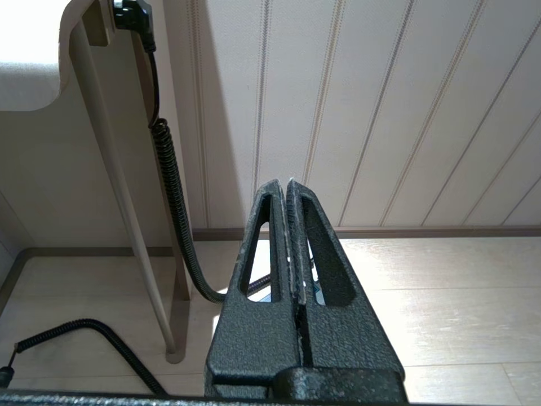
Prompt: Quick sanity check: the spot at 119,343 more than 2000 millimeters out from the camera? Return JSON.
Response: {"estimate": false}

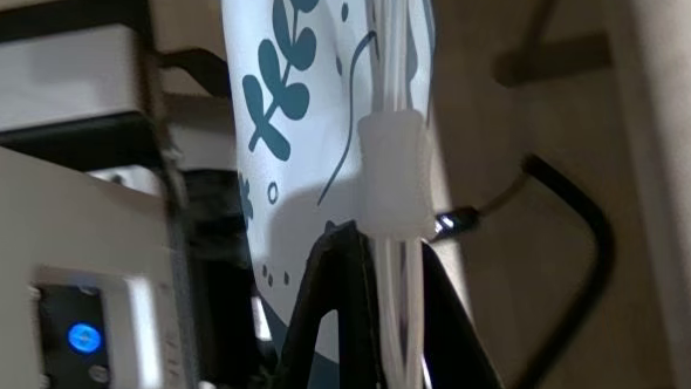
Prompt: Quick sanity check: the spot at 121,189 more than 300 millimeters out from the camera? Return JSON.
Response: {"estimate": true}

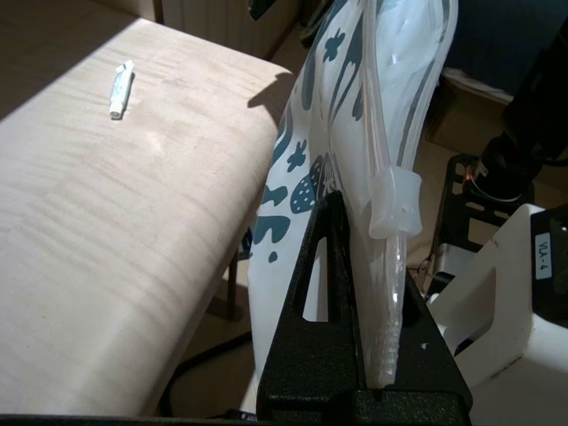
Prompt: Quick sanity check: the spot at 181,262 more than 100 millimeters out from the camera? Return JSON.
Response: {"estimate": true}

